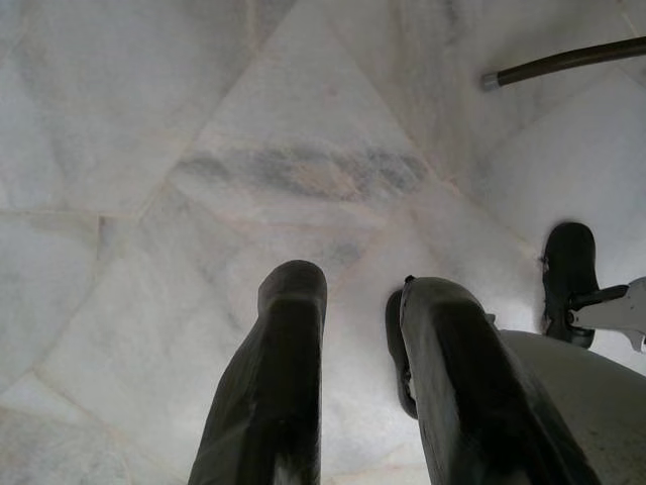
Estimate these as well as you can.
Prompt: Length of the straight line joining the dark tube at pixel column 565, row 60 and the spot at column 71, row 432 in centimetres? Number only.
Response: 89.1

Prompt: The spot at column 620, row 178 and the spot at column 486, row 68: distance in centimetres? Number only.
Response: 25.3

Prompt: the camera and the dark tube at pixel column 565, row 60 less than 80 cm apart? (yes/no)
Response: Yes.

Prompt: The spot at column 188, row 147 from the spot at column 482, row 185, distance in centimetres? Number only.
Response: 44.5

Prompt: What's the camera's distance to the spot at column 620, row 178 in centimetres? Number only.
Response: 59.7

